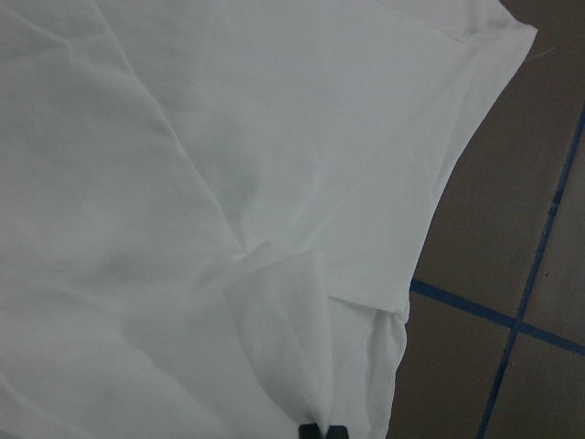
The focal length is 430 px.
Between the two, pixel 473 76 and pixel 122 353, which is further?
pixel 473 76

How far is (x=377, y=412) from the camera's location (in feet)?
1.046

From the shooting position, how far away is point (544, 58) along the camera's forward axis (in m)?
0.379

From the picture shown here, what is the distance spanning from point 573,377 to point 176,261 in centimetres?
45.1

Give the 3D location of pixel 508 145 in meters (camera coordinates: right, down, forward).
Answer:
(0.187, -0.066, 0.368)

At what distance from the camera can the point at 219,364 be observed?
25.8 cm

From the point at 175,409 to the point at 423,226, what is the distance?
21.3cm

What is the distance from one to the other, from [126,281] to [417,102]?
232mm

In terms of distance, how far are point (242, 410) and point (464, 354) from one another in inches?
8.10

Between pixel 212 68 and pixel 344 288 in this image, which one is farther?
pixel 344 288

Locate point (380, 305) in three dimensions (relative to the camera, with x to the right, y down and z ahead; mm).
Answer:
(64, 61, 308)

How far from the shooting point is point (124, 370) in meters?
0.232

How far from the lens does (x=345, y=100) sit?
0.929 ft

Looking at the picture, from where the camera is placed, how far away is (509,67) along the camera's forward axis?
0.344 meters

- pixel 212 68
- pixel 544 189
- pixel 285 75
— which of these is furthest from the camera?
pixel 544 189

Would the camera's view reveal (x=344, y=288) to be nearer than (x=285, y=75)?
No

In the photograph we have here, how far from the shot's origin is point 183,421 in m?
0.252

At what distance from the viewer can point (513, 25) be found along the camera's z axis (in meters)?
0.351

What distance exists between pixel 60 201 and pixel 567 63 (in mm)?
438

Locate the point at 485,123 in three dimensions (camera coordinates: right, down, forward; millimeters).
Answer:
(160, -82, 353)

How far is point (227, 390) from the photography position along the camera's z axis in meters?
0.263

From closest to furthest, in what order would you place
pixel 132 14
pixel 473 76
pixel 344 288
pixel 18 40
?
pixel 18 40
pixel 132 14
pixel 344 288
pixel 473 76

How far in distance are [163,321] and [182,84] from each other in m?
0.132
